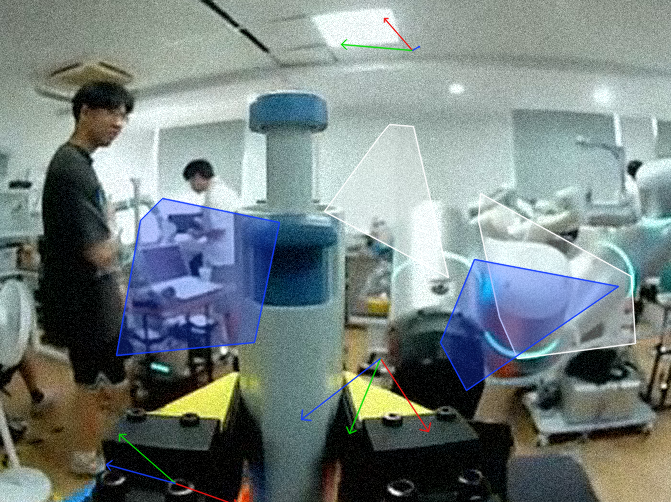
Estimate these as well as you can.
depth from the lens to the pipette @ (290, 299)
0.09 m
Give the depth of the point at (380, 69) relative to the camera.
3.61 m
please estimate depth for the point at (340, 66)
3.62 m
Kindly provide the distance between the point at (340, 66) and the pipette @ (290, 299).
3.95 m
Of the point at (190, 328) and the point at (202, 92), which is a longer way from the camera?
the point at (202, 92)
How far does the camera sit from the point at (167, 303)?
1.88 m
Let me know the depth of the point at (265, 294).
0.09 m
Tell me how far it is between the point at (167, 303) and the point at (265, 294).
1.98 m
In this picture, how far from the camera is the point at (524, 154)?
4.78 m
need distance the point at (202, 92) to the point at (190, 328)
2.77 m
